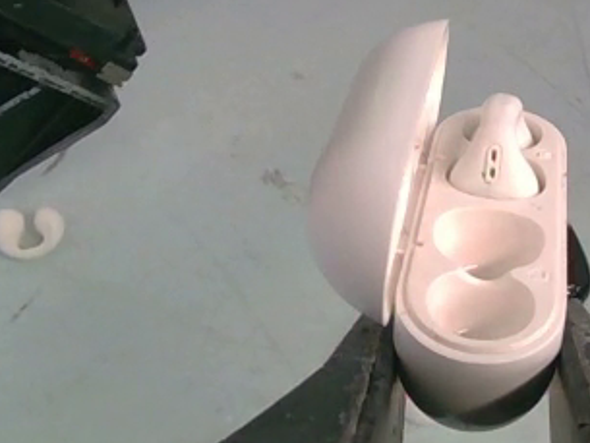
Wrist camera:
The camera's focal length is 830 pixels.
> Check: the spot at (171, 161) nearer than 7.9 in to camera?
nope
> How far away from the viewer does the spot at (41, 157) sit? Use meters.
roughly 0.308 m
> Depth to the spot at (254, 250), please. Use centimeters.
roughly 39.4 cm
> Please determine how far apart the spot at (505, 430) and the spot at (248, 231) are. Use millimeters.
roughly 148 mm
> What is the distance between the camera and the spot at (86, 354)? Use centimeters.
roughly 36.4 cm
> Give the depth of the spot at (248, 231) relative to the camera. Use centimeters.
roughly 40.0 cm
